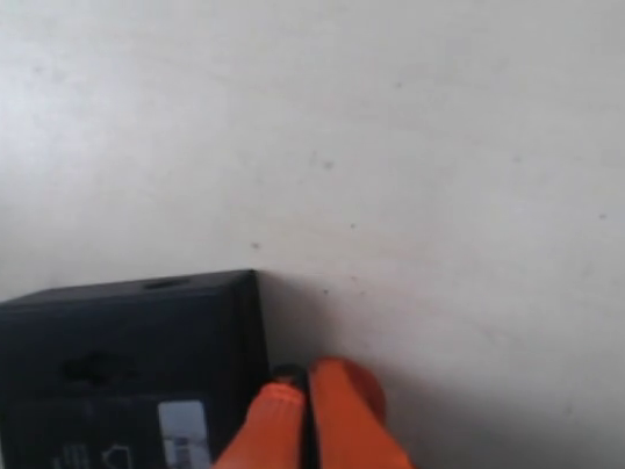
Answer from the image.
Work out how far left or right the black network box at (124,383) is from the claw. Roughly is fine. Left 4 cm
